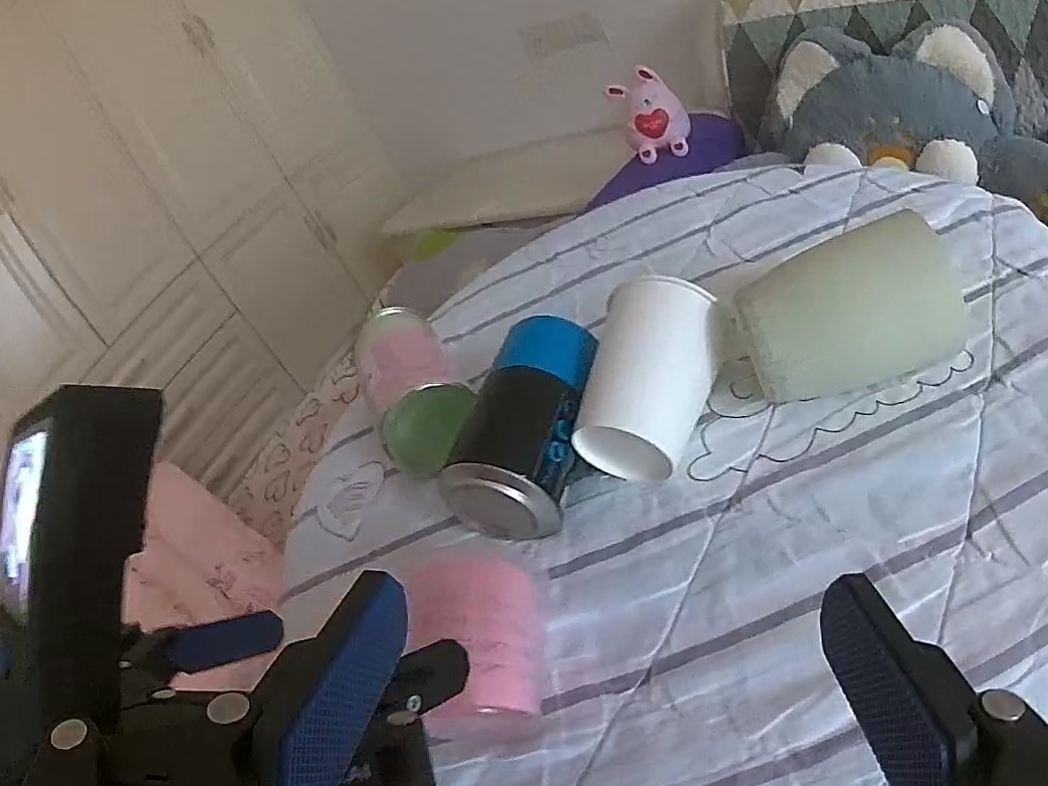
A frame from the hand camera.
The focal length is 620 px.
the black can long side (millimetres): 125
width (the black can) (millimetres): 52
